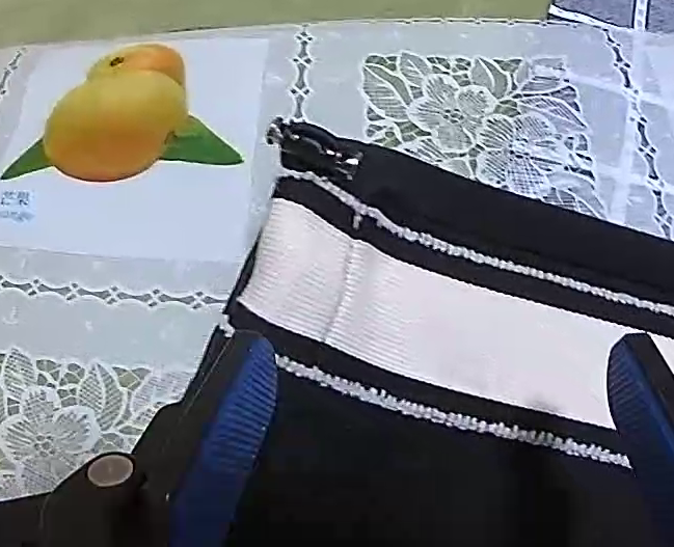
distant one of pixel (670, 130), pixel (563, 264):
pixel (670, 130)
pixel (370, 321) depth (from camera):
15.8 cm
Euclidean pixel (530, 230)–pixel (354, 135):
7.5 cm
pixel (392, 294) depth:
16.0 cm
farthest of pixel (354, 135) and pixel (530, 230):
pixel (354, 135)
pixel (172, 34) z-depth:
23.7 cm
